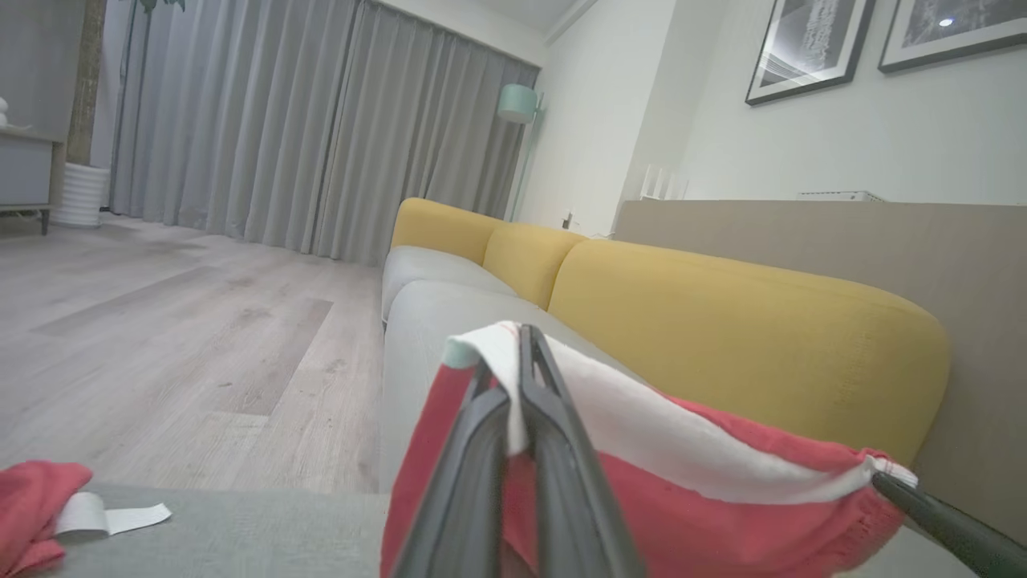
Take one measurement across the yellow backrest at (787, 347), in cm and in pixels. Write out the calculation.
Actual span ~ 113.5 cm
Edge pixels: (555, 283), (943, 390)
Span in the image = sqrt((943 - 555)**2 + (390 - 283)**2) = 402 px
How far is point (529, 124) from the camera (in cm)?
352.8
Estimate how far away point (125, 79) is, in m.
2.656
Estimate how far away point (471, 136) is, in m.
3.529
